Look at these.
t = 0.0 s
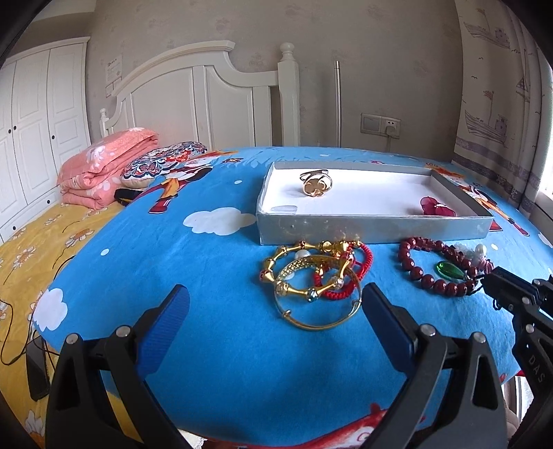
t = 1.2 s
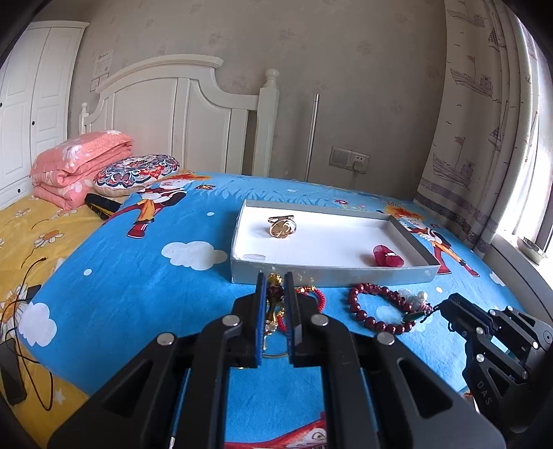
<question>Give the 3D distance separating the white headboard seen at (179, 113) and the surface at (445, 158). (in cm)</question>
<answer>117.7</answer>
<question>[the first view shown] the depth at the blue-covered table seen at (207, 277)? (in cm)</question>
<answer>16.8</answer>
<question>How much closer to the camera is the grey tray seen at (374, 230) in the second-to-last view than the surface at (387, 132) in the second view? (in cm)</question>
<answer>61.7</answer>
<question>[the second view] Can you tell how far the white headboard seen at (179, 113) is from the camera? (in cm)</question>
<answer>88.5</answer>
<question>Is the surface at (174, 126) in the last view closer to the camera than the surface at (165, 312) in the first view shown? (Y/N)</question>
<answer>N.</answer>
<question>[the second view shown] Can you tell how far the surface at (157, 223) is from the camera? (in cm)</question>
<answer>31.6</answer>
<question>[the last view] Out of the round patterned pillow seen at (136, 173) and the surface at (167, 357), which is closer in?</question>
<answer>surface at (167, 357)</answer>
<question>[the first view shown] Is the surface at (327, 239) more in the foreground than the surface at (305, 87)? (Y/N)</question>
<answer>Y.</answer>
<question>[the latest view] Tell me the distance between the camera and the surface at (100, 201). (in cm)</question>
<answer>59.1</answer>
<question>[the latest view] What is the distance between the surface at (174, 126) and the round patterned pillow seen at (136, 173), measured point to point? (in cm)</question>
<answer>44.8</answer>
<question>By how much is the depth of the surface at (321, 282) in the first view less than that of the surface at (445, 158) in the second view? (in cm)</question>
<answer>38.5</answer>
